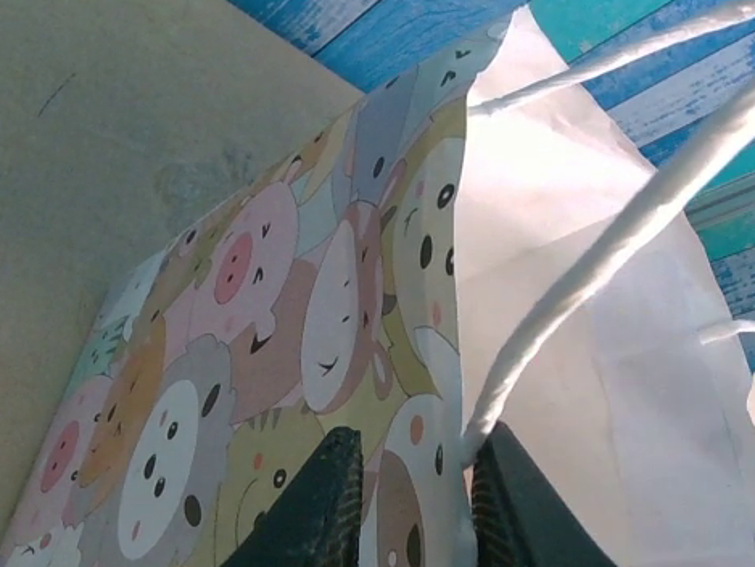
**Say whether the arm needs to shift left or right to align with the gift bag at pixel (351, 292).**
To line up with the gift bag at pixel (351, 292), the gripper must shift left.

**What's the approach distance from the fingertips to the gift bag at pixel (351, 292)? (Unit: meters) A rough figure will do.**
The gift bag at pixel (351, 292) lies ahead of the gripper tips, along the gripper axis, by 0.06 m.

